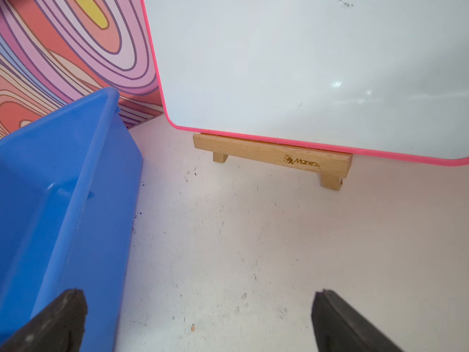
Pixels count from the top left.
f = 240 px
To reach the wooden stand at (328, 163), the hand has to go right.
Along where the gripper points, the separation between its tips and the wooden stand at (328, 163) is 15.3 cm.
